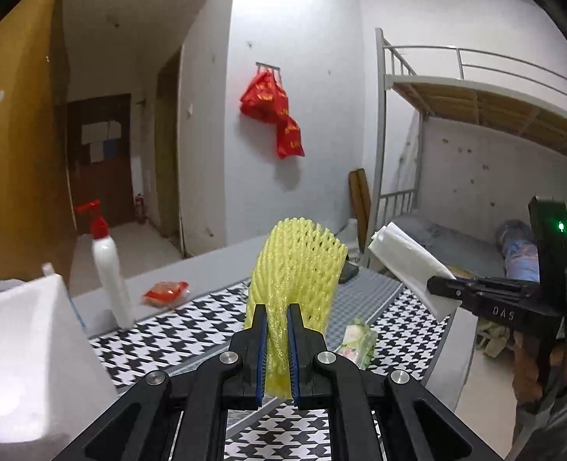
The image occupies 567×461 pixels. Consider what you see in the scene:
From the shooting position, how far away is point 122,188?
3.044m

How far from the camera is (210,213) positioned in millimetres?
1610

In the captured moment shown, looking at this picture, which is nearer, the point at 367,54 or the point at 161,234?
the point at 367,54

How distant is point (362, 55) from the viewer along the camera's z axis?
1959 millimetres

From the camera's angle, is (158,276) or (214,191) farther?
(214,191)

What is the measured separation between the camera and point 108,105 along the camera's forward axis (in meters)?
2.475

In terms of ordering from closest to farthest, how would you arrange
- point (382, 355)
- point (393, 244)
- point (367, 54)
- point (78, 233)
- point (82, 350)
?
point (82, 350), point (393, 244), point (382, 355), point (367, 54), point (78, 233)

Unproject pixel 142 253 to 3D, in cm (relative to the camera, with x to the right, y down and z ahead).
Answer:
(-152.4, 22.1, 225.6)

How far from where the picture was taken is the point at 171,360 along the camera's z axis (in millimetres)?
260

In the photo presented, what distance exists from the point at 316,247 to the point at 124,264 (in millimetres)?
2485

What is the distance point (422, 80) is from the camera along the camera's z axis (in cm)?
97.1

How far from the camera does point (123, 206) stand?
3.113m

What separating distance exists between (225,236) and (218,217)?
133 millimetres

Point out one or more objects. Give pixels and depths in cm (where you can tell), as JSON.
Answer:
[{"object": "green tissue pack", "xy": [358, 340], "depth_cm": 27.0}, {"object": "red snack packet", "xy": [166, 292], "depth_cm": 37.1}, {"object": "white pump bottle", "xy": [109, 278], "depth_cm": 26.7}, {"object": "white foam box", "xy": [22, 352]}, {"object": "yellow foam net sleeve", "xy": [298, 266]}]

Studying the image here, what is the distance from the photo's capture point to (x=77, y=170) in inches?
95.82

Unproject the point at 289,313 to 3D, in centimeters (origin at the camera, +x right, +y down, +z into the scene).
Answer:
(0.3, 4.0, 11.1)

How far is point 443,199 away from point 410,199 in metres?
0.328

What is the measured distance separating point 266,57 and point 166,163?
172.3 centimetres
